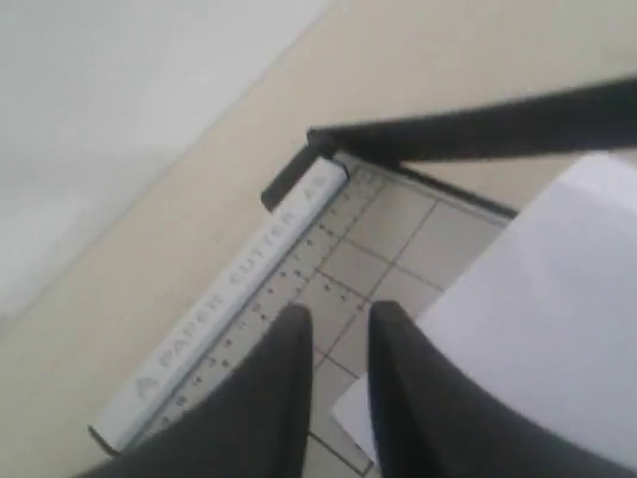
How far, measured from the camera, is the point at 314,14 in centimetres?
45.0

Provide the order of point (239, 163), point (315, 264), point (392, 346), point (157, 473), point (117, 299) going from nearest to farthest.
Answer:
point (157, 473) → point (392, 346) → point (315, 264) → point (117, 299) → point (239, 163)

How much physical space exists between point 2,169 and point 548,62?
330mm

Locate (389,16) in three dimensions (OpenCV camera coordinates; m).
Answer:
(0.053, -0.167, 0.424)

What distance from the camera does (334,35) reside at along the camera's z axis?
0.433 m

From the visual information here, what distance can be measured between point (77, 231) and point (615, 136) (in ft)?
1.072

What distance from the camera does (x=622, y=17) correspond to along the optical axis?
35.1cm

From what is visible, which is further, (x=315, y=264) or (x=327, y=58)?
(x=327, y=58)

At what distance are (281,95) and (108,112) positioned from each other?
0.393ft

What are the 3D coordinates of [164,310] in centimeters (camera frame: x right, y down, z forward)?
(-9.0, 4.2, 34.3)

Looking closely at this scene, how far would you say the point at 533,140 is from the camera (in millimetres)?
209

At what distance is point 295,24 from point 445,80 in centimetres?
13.7

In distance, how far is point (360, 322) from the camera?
25.8cm

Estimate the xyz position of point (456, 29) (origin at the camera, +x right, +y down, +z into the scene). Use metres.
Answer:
(0.096, -0.146, 0.392)

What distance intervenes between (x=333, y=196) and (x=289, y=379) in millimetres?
212

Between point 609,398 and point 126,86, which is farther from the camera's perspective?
point 126,86

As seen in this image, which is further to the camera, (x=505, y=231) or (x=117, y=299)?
(x=117, y=299)

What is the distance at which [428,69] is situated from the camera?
0.381 meters

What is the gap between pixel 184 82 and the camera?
392mm

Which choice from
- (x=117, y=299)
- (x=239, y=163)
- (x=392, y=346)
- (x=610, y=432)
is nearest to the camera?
(x=392, y=346)

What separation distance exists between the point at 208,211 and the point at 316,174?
106mm

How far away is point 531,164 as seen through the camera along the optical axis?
31.7 centimetres

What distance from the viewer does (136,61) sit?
1.177ft
